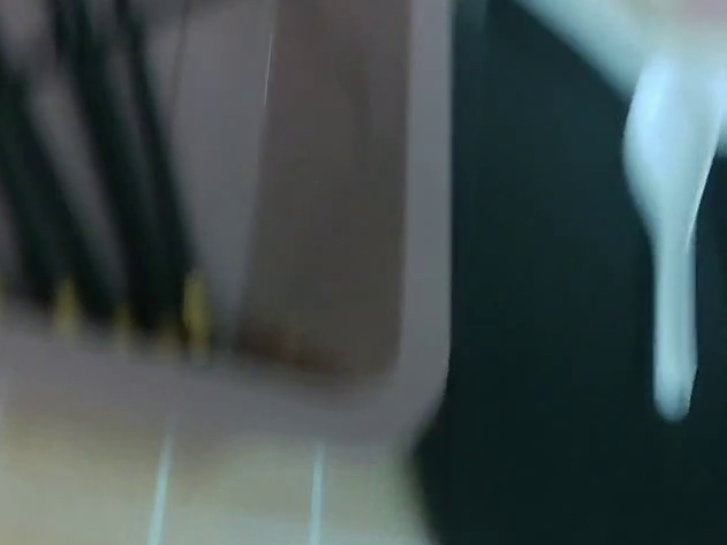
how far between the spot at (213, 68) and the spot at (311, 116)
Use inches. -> 1.8in.
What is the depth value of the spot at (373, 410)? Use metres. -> 0.248m.
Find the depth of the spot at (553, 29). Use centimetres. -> 49.5cm.
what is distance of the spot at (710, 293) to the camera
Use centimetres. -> 45.1cm.
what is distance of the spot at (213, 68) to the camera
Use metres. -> 0.395m.
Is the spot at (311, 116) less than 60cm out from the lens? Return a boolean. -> True
